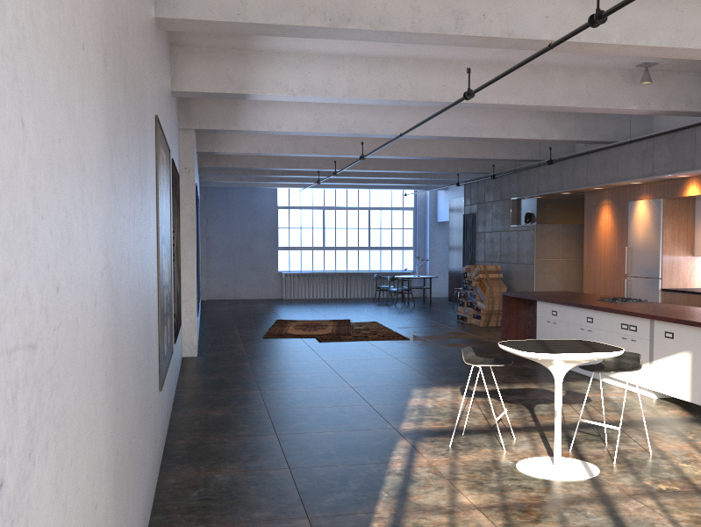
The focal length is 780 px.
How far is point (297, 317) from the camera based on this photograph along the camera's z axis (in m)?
18.6

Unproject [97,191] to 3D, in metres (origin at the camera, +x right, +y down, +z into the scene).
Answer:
(-0.87, -0.24, 2.69)

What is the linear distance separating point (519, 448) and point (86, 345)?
4844 mm

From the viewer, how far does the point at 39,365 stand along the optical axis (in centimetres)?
171

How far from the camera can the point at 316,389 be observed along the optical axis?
921cm

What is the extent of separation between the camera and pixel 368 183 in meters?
22.1

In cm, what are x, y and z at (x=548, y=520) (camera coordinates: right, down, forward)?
(124, 160, 476)

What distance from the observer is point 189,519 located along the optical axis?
15.8 ft

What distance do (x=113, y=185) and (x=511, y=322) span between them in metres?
10.2

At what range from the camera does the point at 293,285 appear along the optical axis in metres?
25.1

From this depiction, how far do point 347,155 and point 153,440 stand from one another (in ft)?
35.1

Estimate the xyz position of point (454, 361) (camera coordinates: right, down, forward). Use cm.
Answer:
(153, 145, 1142)

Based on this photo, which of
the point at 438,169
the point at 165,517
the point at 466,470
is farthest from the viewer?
the point at 438,169

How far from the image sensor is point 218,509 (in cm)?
500

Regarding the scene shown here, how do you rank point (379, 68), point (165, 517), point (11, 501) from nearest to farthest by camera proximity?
point (11, 501) → point (165, 517) → point (379, 68)

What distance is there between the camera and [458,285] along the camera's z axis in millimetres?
23389

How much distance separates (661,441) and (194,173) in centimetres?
789

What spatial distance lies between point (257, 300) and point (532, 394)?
16259 millimetres

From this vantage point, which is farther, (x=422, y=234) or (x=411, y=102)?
(x=422, y=234)

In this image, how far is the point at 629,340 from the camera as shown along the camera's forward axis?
8.98 m

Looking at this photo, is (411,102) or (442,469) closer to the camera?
(442,469)

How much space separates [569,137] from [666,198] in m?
1.95

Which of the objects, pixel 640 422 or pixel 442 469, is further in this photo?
pixel 640 422
